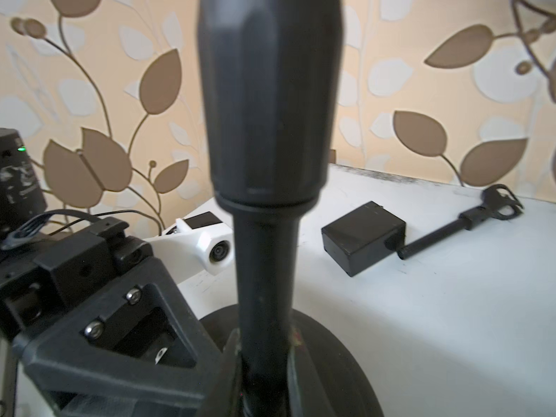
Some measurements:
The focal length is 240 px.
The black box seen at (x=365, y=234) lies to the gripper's right.
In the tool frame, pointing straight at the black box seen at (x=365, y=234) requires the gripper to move down.
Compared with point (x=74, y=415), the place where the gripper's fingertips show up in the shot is higher.
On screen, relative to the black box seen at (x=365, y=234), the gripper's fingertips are lower.
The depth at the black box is 34 centimetres.
